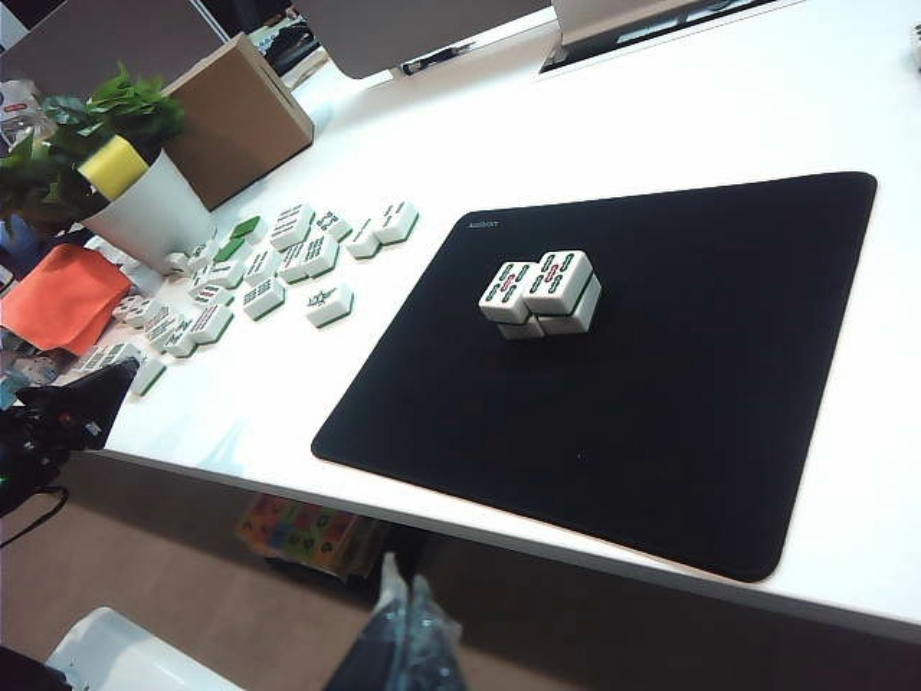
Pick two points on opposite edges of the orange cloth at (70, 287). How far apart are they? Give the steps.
Physical span ≈ 16.3 cm
Edge pixels: (33, 344), (94, 252)
Span in the image = sqrt((94 - 33)^2 + (344 - 252)^2) = 110 px
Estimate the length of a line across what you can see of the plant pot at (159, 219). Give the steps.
Physical span ≈ 13.4 cm
Edge pixels: (123, 250), (192, 189)
Span in the image = sqrt((192 - 123)^2 + (250 - 189)^2) = 92 px
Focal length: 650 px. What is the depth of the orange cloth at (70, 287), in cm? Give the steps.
Distance from the camera = focal length * physical span / span in the image = 650 * 16.3 / 110 = 96.3 cm
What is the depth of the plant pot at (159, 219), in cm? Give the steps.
Distance from the camera = focal length * physical span / span in the image = 650 * 13.4 / 92 = 94.7 cm
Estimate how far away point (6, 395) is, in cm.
98.6
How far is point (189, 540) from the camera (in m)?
1.78
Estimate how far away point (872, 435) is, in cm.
32.2
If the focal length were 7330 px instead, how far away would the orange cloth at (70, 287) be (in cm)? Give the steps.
Distance from the camera = focal length * physical span / span in the image = 7330 * 16.3 / 110 = 1086.2 cm
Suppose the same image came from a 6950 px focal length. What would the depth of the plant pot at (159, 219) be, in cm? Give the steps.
Distance from the camera = focal length * physical span / span in the image = 6950 * 13.4 / 92 = 1012.3 cm
